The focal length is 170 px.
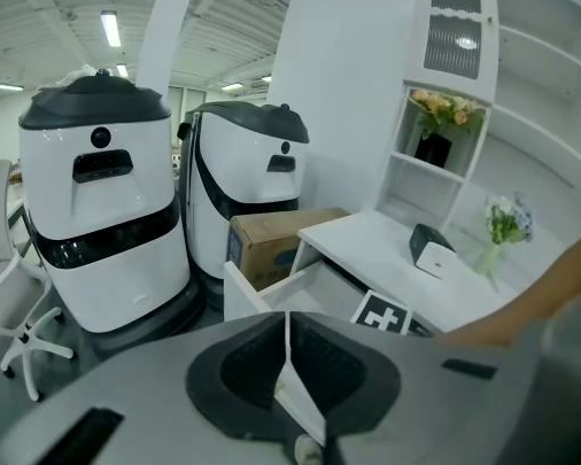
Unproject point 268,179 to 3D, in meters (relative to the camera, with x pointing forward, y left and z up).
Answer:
(0.722, 0.096, 0.229)

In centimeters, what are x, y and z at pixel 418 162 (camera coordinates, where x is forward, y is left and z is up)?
(47.7, -42.7, 22.7)

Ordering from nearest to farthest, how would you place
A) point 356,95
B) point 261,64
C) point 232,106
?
point 232,106 → point 356,95 → point 261,64

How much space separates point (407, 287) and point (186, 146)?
1049mm

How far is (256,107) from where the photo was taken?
58.0cm

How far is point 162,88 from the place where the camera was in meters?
0.704

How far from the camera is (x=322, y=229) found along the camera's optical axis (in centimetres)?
45.0

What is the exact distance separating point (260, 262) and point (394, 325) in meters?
0.417

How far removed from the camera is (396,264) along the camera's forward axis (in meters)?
0.388

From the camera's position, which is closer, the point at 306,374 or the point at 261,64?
the point at 306,374

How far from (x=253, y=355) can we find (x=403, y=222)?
86.9 cm

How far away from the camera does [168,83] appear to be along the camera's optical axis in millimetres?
713

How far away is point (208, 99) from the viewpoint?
175.06 inches

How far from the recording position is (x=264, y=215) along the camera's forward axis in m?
0.611

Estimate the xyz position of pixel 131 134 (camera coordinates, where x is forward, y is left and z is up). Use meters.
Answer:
(0.326, 0.435, 0.264)

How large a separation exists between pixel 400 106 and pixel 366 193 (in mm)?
455

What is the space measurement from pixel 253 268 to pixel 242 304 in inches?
10.67

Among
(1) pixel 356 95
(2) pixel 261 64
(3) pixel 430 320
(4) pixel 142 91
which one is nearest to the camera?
(3) pixel 430 320

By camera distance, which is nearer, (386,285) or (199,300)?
(386,285)

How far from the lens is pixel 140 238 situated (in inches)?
18.50

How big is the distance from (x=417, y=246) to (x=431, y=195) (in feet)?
1.265

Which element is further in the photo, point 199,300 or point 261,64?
point 261,64

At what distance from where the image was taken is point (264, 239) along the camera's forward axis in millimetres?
497
